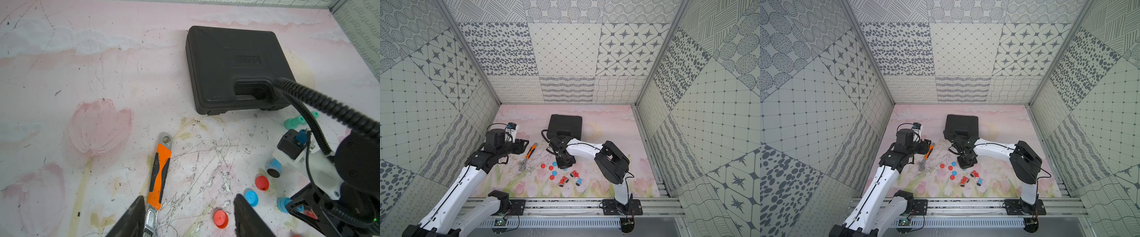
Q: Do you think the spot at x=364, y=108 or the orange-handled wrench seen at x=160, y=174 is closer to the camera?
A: the orange-handled wrench seen at x=160, y=174
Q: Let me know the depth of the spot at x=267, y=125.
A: 14.1 in
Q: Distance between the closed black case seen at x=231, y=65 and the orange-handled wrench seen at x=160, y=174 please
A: 9.7 in
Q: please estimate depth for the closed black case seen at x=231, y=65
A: 12.4 in
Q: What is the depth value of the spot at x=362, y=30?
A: 23.4 in
